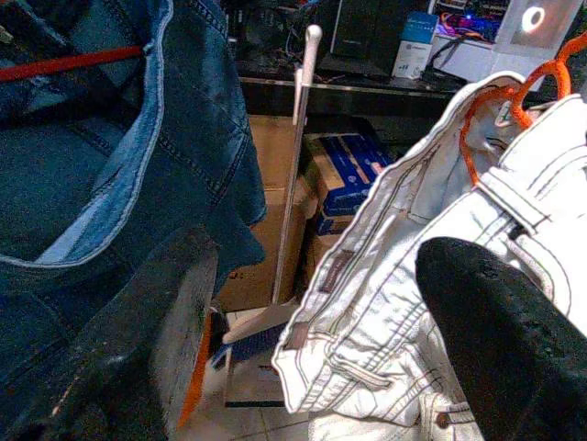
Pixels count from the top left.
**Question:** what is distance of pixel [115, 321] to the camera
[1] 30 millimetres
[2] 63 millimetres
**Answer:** 2

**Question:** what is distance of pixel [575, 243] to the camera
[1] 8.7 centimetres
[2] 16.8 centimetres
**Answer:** 2

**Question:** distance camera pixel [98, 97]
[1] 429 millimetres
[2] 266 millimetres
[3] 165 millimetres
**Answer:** 2

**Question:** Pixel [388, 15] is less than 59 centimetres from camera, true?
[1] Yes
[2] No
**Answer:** 2

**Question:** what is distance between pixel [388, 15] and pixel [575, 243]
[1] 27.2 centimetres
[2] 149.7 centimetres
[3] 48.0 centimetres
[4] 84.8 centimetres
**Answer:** 4

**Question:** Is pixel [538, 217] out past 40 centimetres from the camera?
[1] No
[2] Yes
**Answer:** 1

